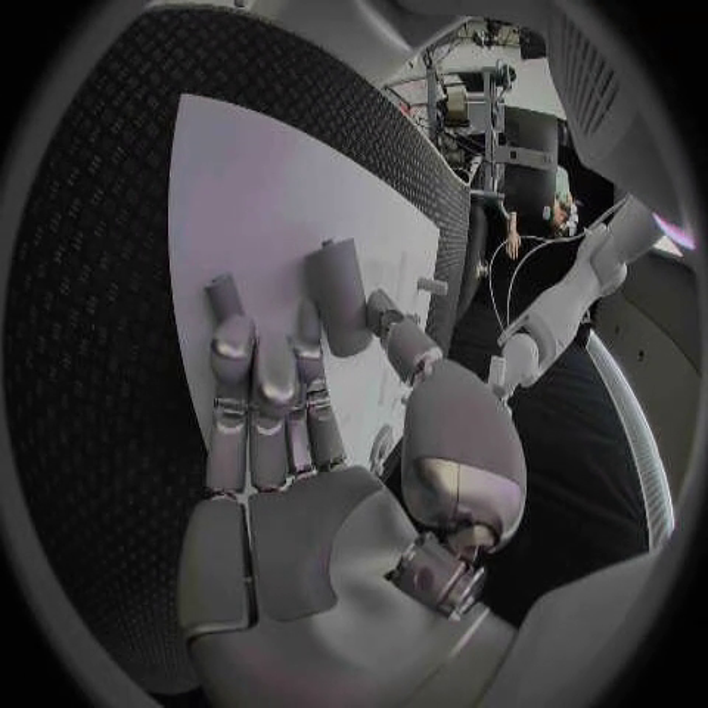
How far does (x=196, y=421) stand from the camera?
0.095 metres

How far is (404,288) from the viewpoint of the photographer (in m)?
0.247

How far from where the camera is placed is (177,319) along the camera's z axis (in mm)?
75

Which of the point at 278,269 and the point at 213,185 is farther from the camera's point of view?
the point at 278,269

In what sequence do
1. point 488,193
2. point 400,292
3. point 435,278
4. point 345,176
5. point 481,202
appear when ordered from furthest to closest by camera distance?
point 481,202 > point 488,193 > point 435,278 > point 400,292 > point 345,176

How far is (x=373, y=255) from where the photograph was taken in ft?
0.595

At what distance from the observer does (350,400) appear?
21.4 centimetres

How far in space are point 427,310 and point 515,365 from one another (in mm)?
206

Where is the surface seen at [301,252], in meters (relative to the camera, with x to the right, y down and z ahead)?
(-0.031, -0.053, 0.122)

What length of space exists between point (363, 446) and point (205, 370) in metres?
0.235

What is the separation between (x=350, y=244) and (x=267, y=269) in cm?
5.1

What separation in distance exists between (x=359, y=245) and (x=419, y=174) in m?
0.163

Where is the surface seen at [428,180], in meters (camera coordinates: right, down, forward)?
(0.123, -0.213, 0.248)

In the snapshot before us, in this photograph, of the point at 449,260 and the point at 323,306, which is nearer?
the point at 323,306

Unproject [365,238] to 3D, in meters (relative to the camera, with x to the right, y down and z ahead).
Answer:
(0.015, -0.082, 0.165)

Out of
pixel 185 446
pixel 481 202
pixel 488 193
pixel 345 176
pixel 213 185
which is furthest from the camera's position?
pixel 481 202

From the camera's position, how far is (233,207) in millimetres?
81

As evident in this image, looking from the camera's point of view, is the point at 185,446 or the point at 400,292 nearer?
the point at 185,446

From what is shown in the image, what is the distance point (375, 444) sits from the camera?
30.7cm

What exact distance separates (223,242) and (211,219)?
0.038 feet

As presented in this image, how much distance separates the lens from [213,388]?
96mm

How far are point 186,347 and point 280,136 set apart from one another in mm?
109

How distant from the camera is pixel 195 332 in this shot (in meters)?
0.084
